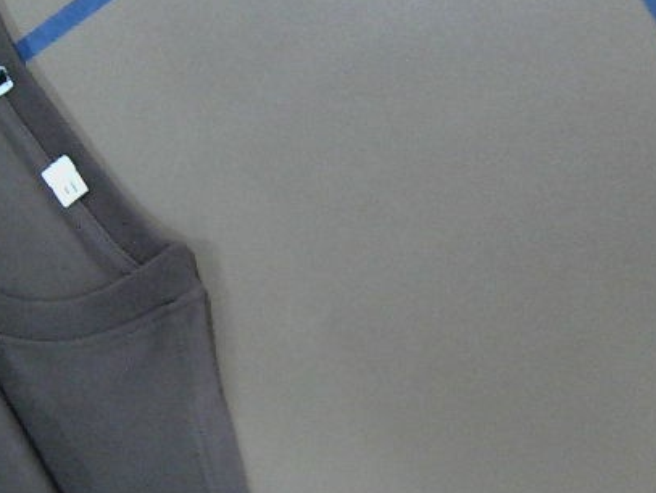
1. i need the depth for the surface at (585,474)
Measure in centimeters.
25 cm
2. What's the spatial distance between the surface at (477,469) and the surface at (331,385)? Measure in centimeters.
6 cm
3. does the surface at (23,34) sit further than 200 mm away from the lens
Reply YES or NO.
YES
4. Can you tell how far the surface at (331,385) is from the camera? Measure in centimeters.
28 cm
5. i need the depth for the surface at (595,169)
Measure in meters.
0.25 m
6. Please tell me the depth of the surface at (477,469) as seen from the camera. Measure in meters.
0.26 m
